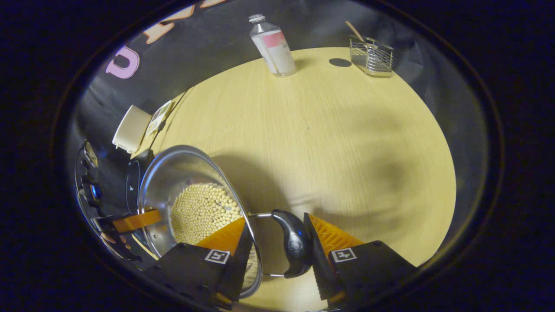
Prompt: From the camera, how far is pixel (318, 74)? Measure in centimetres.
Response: Around 22.5 centimetres.

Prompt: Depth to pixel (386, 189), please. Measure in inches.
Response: Maybe 4.9 inches.

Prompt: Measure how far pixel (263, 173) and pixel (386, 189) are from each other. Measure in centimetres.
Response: Roughly 15.9 centimetres.

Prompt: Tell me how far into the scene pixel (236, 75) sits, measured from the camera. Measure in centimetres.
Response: Around 31.6 centimetres.

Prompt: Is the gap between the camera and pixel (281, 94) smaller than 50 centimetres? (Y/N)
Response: Y.

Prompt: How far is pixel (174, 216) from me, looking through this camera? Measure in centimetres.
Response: About 19.1 centimetres.

